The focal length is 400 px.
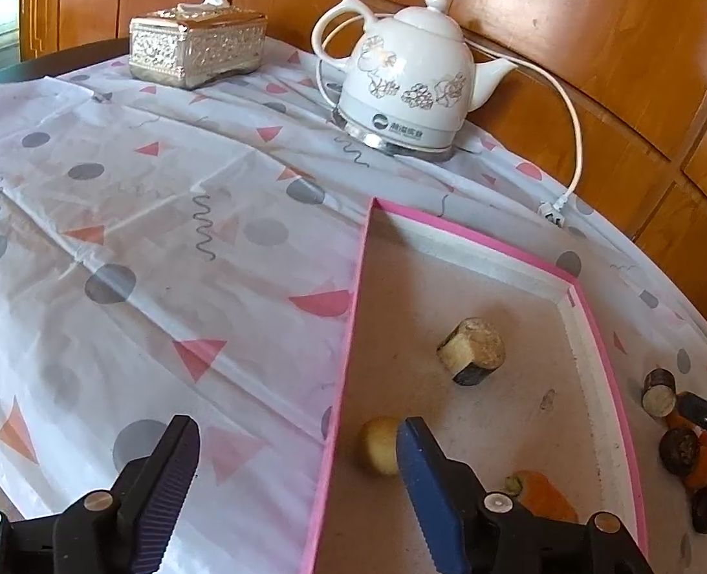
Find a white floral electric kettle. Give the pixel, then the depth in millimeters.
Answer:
(403, 81), 374 millimeters

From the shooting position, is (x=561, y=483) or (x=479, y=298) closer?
(x=561, y=483)

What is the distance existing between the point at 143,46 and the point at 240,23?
0.132 m

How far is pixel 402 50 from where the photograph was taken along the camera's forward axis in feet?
1.191

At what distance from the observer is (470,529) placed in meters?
0.069

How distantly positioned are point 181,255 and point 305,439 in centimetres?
13.3

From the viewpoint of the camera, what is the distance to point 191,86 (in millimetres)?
430

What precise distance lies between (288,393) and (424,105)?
0.337 m

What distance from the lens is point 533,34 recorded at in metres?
0.409

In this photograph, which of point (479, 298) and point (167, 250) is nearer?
point (167, 250)

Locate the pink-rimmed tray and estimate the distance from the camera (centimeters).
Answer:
(526,358), 25.1 centimeters

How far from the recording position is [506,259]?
296mm

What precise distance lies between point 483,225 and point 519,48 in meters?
0.295

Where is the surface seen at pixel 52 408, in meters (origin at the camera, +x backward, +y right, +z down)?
(-0.136, -0.136, 0.054)

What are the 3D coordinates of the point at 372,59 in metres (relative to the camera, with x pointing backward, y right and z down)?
(-0.378, 0.029, -0.245)

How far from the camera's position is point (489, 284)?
29.5 cm

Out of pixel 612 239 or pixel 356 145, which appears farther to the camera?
pixel 612 239

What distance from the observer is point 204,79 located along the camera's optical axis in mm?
444

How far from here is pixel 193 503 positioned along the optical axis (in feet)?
0.430
